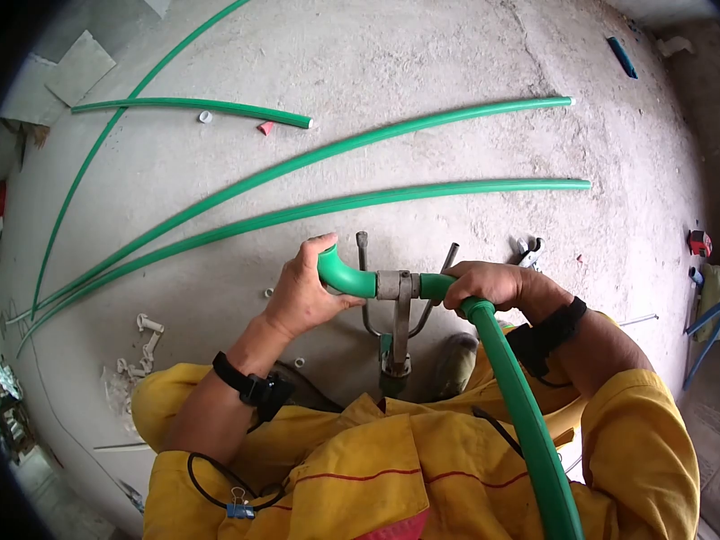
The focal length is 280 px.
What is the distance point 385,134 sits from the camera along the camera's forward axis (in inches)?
20.82

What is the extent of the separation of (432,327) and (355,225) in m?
0.273

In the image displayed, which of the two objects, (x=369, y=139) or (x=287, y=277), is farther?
(x=369, y=139)

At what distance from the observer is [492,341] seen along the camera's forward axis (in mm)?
246

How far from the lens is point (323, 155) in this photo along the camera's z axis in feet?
1.779

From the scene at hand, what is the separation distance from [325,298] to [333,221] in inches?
10.13

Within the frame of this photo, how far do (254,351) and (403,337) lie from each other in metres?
0.195

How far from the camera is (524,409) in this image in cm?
16.7

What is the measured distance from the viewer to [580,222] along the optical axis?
53.4 cm

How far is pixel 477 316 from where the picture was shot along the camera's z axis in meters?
0.289

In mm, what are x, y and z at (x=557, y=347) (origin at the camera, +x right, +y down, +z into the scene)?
(228, 90, 253)

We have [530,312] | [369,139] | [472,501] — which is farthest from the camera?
[369,139]

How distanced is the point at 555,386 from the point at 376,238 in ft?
1.386

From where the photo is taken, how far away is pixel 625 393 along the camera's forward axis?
15.1 centimetres

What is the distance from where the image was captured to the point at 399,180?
54.2 centimetres

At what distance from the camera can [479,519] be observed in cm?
11.5

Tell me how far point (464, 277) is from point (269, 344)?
0.793 ft

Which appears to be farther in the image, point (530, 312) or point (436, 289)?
point (436, 289)

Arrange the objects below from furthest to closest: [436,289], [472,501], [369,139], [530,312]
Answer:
[369,139], [436,289], [530,312], [472,501]

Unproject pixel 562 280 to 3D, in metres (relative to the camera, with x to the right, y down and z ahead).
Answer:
(0.496, 0.023, 0.551)

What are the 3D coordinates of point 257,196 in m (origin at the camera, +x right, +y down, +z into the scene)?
(-0.223, -0.156, 0.553)

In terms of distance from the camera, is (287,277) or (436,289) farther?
(436,289)

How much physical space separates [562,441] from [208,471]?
45.8 centimetres
